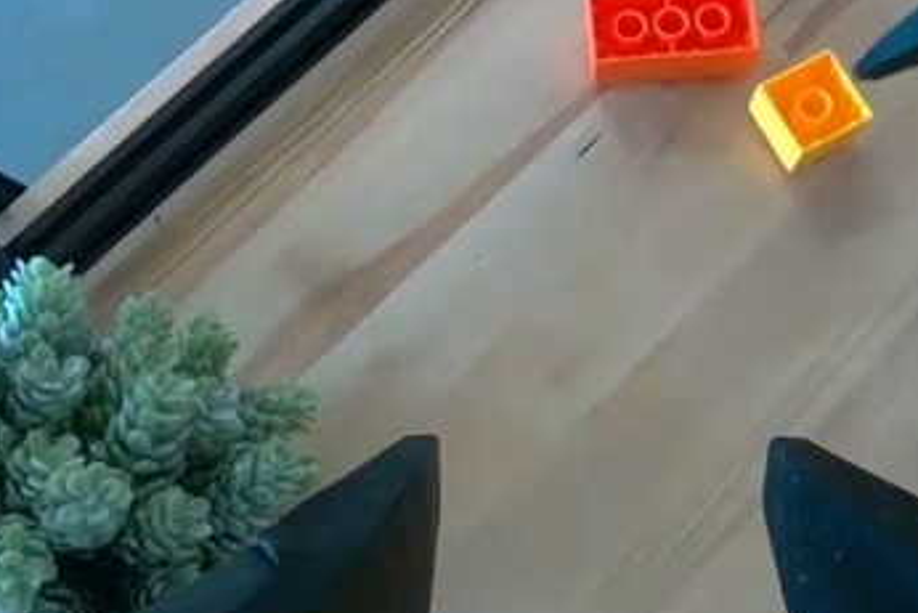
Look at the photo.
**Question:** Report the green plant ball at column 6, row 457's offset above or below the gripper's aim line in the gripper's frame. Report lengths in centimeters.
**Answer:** It's 4.5 cm down in the gripper's frame.

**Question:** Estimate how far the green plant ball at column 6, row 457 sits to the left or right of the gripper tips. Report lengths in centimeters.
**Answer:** Looks like 14.1 cm to the left.

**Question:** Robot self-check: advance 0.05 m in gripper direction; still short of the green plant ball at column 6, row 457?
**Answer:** yes

